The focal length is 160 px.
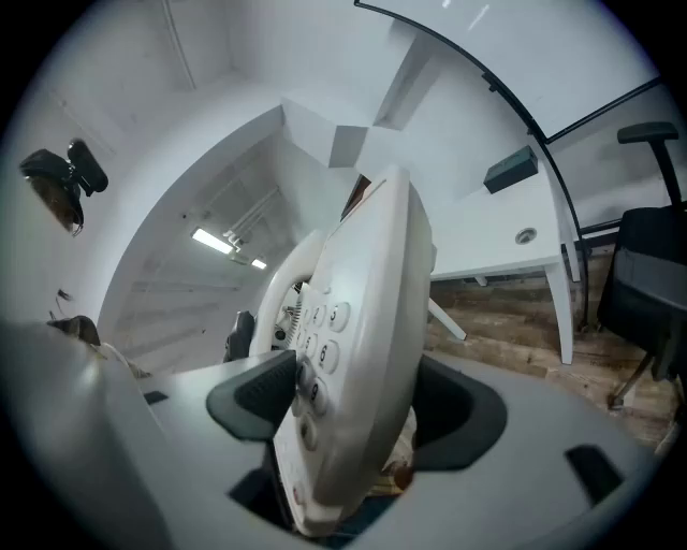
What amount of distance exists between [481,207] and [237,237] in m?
3.387

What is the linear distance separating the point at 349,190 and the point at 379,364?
5.786 feet

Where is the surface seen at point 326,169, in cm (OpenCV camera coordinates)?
(-20.7, -108.5, 150.8)

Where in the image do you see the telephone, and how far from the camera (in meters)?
(361, 323), 0.073 meters

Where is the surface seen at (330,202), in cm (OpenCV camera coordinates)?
(-21.9, -93.5, 202.0)

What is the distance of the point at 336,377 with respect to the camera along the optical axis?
0.071m

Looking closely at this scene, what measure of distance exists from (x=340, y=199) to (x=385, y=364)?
1.976m

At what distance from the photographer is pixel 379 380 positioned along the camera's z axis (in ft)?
0.210

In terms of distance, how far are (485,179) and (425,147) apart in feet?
1.744

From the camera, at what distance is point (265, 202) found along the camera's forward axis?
271.0cm

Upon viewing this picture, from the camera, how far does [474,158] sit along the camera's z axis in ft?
2.246

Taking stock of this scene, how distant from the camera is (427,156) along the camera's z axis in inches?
34.83

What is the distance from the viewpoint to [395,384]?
0.230ft

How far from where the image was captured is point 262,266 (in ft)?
16.605

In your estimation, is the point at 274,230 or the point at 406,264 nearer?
the point at 406,264

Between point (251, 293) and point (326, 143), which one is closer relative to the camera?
point (326, 143)

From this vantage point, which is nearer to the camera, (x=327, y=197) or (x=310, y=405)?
(x=310, y=405)

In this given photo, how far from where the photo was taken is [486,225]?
476 millimetres
